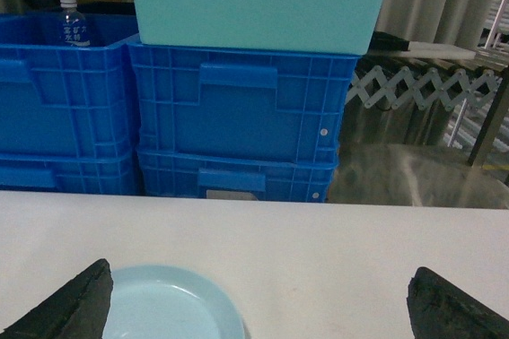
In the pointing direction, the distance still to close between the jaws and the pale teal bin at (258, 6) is 16 inches.
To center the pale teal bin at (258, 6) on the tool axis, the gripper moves 1 inch right and 2 inches up.
